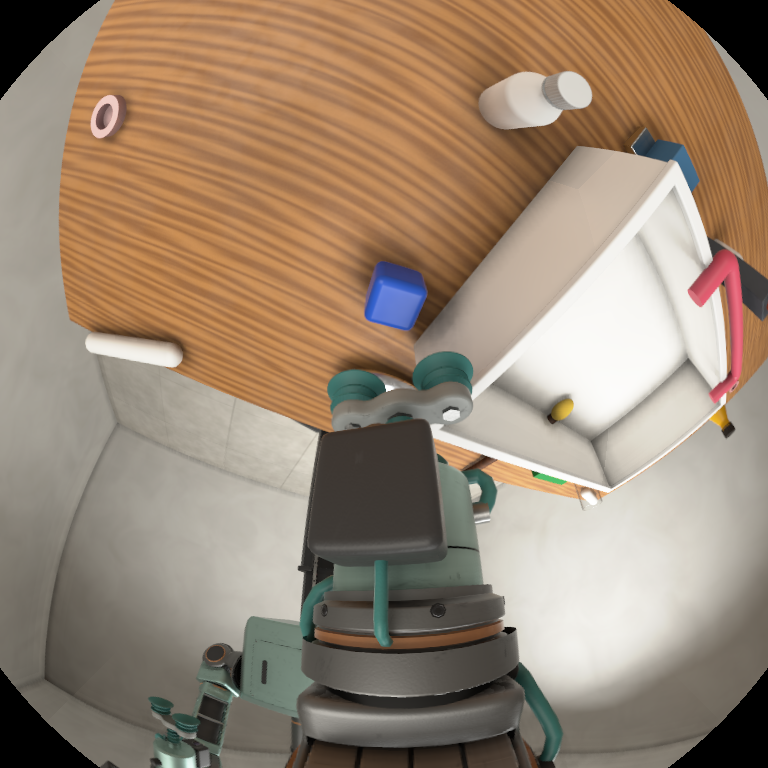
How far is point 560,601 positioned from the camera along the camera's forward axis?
4.356ft

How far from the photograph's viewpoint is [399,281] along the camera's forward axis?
240 millimetres

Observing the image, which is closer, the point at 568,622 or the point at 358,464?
the point at 358,464

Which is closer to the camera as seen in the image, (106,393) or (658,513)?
(658,513)

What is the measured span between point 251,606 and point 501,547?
209.1 centimetres

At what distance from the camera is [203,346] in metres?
0.341

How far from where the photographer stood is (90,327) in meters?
0.298

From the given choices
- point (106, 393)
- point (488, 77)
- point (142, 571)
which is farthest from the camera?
point (106, 393)

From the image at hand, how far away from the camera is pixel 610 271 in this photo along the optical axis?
0.249m

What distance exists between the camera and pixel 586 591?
3.970ft

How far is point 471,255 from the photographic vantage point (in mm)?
263

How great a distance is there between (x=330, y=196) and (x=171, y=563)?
2.513 meters

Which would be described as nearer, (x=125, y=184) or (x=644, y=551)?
(x=125, y=184)

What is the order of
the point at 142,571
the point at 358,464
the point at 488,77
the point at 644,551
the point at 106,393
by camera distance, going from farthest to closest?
1. the point at 106,393
2. the point at 142,571
3. the point at 644,551
4. the point at 488,77
5. the point at 358,464

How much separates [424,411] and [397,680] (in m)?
0.108

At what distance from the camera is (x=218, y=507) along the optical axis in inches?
77.91

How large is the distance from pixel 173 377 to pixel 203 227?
161.8 centimetres

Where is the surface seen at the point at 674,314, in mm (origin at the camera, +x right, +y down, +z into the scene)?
(452, -108, 274)

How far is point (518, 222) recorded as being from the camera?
226 mm

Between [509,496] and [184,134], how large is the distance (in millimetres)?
2711

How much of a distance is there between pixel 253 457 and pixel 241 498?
1.615 ft

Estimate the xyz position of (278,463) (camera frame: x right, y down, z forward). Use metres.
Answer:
(-0.817, 0.615, 2.070)

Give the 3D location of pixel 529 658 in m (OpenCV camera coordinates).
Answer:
(1.066, 2.011, 1.219)
